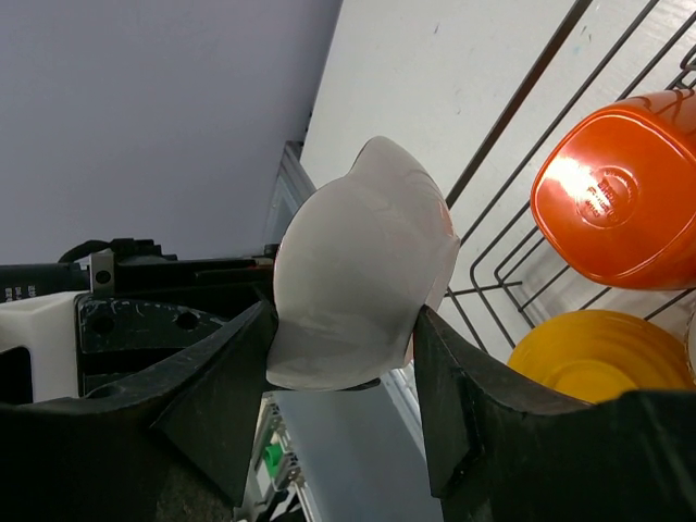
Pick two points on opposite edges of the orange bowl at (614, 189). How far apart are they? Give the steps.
Real size ~ 9.4 cm
Opposite edges: (613, 103), (613, 285)
Size in the image = 285 - 103 = 182 px
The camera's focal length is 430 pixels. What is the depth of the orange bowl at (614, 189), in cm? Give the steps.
Distance = focal length * real size / size in the image = 430 * 9.4 / 182 = 22.2 cm
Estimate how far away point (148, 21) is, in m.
0.583
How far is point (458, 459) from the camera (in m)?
0.080
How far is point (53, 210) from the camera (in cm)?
71.5
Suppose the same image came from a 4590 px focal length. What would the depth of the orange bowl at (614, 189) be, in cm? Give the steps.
Distance = focal length * real size / size in the image = 4590 * 9.4 / 182 = 237.1 cm
